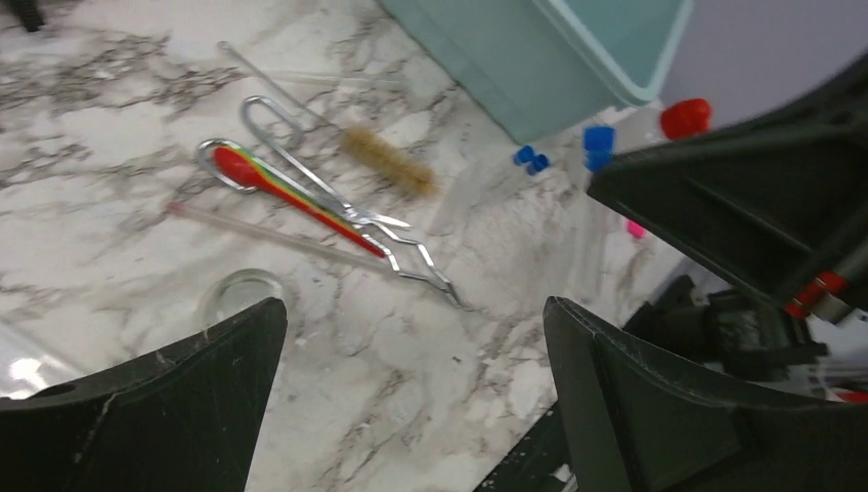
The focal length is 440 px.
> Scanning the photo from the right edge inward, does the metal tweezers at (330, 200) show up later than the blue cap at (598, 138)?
yes
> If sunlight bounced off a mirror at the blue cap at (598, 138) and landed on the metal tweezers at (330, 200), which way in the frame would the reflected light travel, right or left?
left
